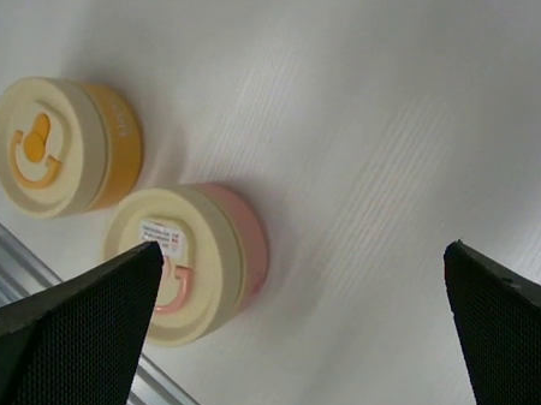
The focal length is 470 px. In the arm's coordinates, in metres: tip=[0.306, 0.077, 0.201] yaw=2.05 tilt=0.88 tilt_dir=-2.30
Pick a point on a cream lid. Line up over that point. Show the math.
Cream lid: at (195, 236)
Going straight down, the gripper lands at: (411, 199)
Gap right in the image ≈ -0.140 m
Gap up in the image ≈ -0.028 m
Image right, in the arm's axes = (cos(yaw), sin(yaw)) = (cos(2.05), sin(2.05)) = (-0.461, 0.887)
Image up, in the arm's axes = (-sin(yaw), cos(yaw)) = (-0.887, -0.461)
Move = gap right × image right + gap up × image up = -0.140 × (-0.461, 0.887) + (-0.028) × (-0.887, -0.461) = (0.089, -0.111) m
Target = tip + move = (0.306, 0.077) + (0.089, -0.111) = (0.395, -0.034) m
Distance to move = √(0.089² + (-0.111)²) = 0.142 m
Already lined up (within 0.02 m)? 0.142 ≥ 0.02, so no
